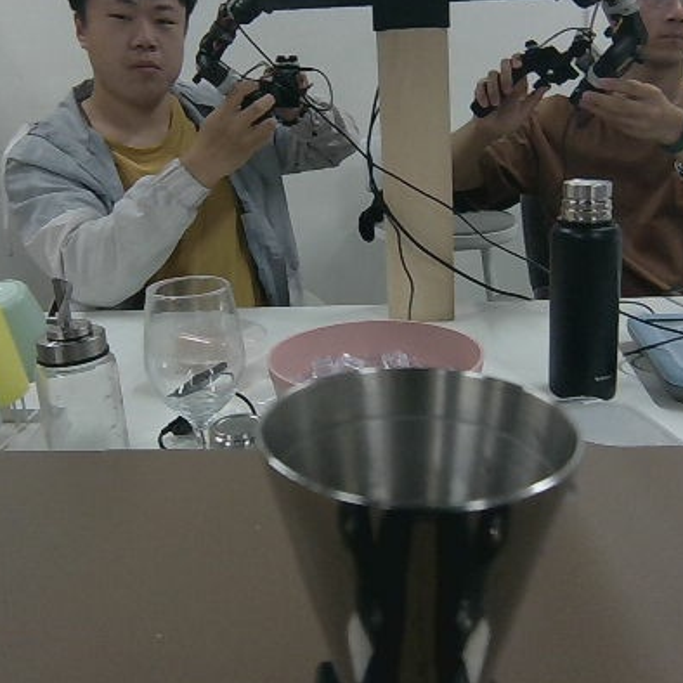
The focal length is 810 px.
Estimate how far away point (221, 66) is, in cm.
118.3
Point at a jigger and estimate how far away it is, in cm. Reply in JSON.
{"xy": [474, 453], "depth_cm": 21.3}
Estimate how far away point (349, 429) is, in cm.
21.8
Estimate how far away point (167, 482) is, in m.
0.494
